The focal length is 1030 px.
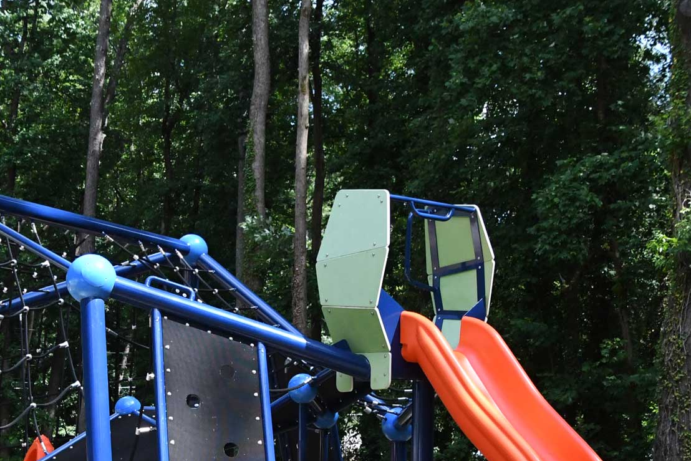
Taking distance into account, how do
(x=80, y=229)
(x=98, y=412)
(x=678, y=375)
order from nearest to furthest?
(x=98, y=412), (x=80, y=229), (x=678, y=375)

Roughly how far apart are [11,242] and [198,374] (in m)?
1.68

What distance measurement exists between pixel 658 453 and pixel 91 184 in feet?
38.5

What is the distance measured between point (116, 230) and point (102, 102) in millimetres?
13370

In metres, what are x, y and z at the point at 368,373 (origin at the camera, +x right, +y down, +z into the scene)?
(0.13, 0.85, 6.08)

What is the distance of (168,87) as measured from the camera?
22687 millimetres

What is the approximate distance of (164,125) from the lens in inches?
892

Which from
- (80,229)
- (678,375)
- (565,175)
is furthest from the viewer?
(565,175)

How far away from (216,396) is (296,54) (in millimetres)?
15701

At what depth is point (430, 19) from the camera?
1788 centimetres

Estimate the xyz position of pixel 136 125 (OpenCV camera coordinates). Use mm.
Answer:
(-4675, -2333, 22968)

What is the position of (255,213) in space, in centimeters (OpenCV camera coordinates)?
(-151, -27, 1710)

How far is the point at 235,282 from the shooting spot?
25.6ft

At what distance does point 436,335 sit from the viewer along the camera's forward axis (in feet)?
19.7

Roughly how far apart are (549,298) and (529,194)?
5.68 ft

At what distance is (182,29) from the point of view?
849 inches

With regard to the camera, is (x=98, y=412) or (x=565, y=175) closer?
(x=98, y=412)

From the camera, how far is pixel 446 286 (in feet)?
22.9

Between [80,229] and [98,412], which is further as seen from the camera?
[80,229]

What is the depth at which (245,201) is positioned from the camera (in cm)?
1913

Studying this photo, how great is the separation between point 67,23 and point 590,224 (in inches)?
521

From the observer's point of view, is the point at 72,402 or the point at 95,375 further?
the point at 72,402

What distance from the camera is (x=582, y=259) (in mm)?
14619
